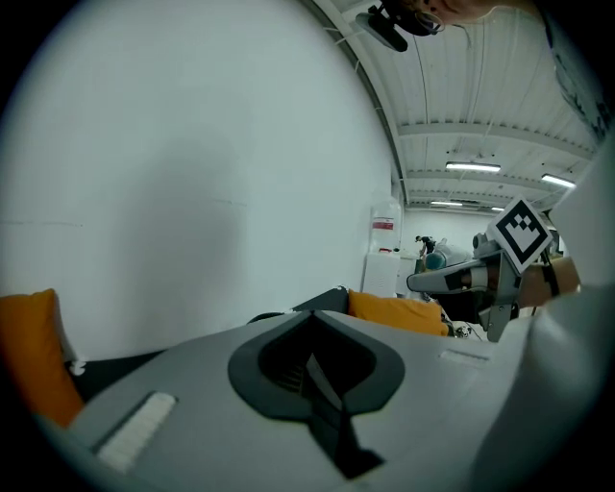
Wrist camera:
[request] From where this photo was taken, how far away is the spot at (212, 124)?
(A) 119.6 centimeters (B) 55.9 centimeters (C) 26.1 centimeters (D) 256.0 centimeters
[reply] C
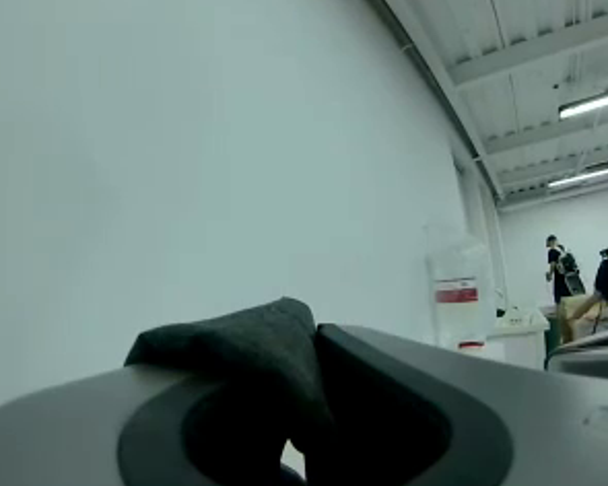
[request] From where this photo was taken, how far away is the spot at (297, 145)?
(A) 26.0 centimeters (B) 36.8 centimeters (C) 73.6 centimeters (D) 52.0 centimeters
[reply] C
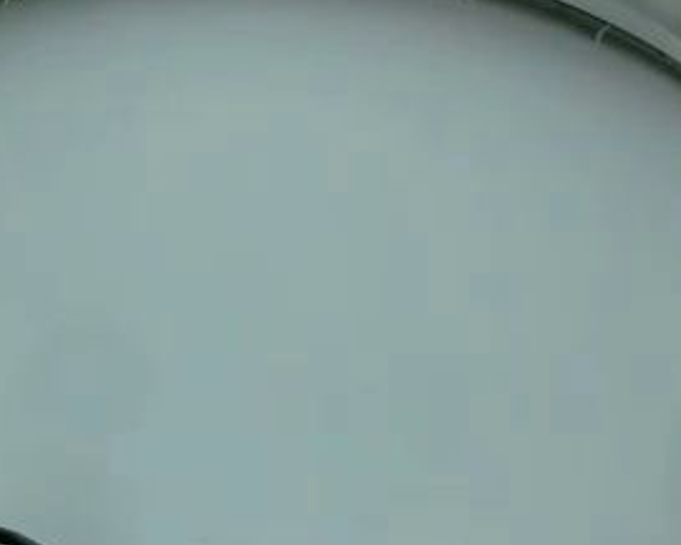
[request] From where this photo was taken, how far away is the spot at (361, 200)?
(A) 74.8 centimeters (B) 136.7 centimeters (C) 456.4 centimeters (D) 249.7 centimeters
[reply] A
